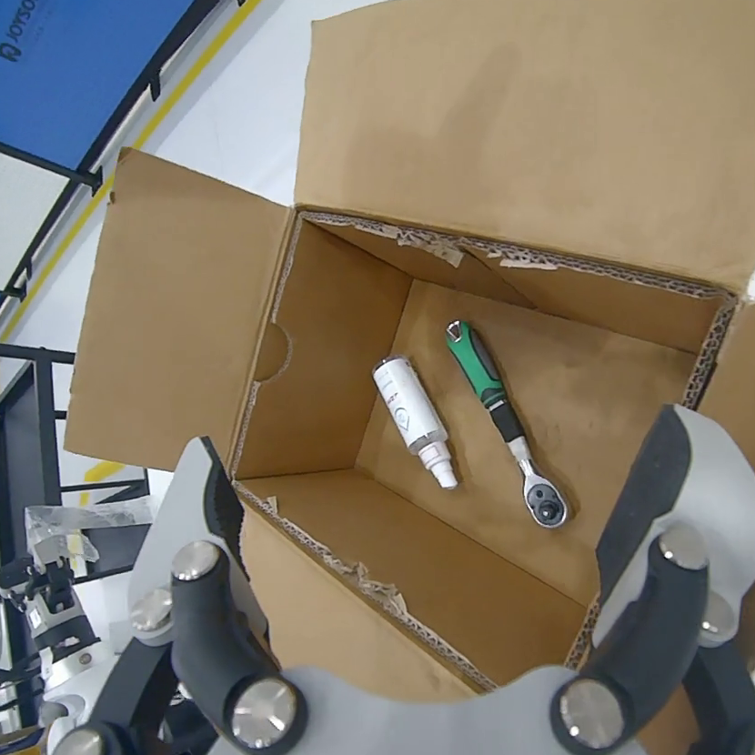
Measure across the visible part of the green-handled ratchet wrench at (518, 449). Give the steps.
Actual size ≈ 19.2 cm
Edge pixels: (454, 321), (557, 526)
Apparent size = √((557 − 454)² + (526 − 321)²) = 229 px
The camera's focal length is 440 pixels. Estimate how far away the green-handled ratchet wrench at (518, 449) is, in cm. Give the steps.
Distance = focal length × actual size / apparent size = 440 × 19.2 / 229 = 36.9 cm
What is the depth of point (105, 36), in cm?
179.3
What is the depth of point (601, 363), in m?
0.351
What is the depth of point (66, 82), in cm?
192.1
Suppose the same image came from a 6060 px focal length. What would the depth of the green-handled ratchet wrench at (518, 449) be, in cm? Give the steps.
Distance = focal length × actual size / apparent size = 6060 × 19.2 / 229 = 508.1 cm
